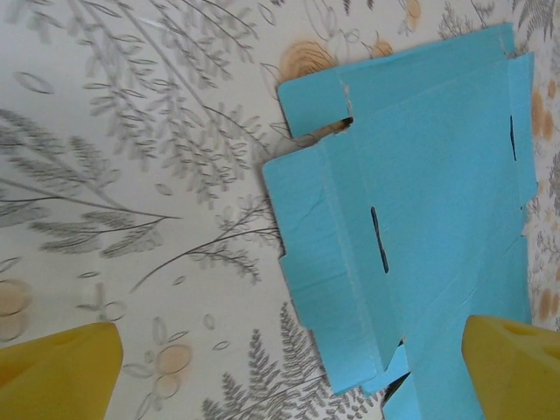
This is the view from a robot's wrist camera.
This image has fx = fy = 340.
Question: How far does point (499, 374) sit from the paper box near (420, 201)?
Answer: 0.142 metres

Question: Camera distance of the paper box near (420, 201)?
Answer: 0.210 metres

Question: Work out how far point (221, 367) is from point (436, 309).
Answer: 0.159 metres

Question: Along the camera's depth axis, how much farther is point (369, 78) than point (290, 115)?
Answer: 0.026 metres

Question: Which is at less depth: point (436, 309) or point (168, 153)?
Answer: point (168, 153)

